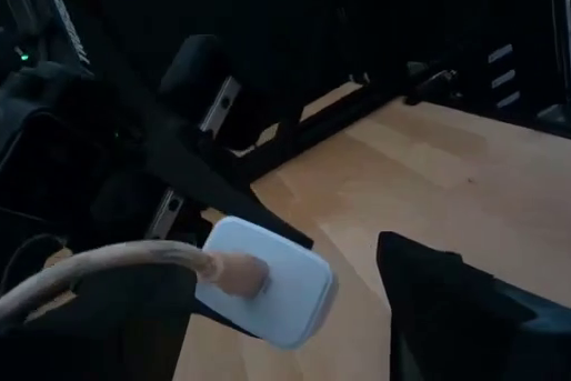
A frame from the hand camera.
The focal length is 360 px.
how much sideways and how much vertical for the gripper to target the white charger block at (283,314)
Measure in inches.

left 0.0, down 0.6

